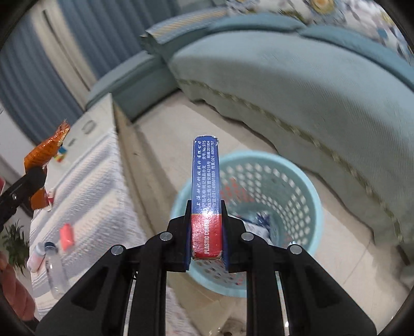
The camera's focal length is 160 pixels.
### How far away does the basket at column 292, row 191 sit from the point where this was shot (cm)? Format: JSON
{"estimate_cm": 29.6}

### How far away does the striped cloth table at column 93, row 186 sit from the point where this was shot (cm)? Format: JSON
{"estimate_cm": 31.3}

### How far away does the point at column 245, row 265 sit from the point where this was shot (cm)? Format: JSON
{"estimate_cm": 6.4}

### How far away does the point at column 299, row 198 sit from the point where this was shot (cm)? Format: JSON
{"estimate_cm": 27.4}

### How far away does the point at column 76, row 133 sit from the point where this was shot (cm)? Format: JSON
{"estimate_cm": 63.9}

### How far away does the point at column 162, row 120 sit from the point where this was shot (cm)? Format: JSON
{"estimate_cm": 110.7}

